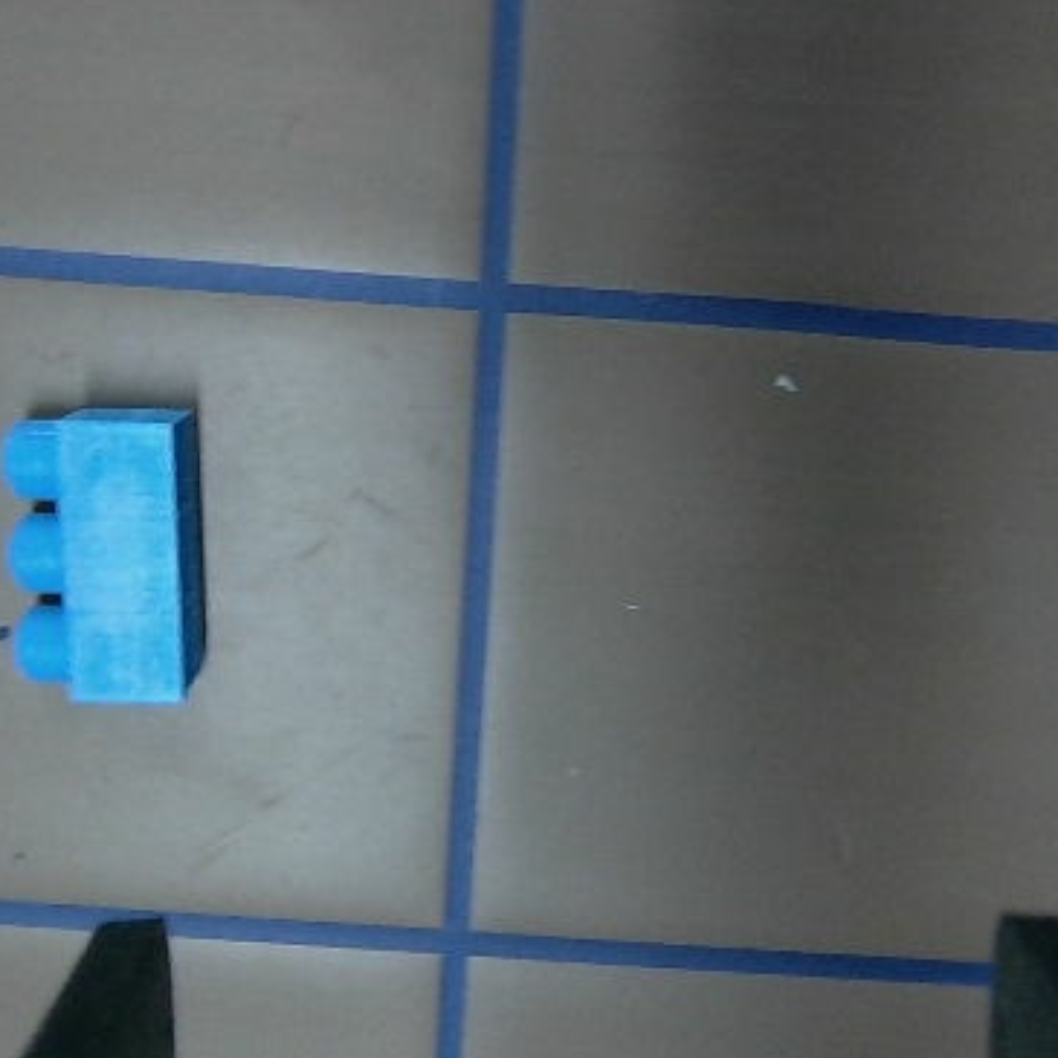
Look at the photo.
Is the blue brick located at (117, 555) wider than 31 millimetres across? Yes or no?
yes
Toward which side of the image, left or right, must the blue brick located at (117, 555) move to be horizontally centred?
right
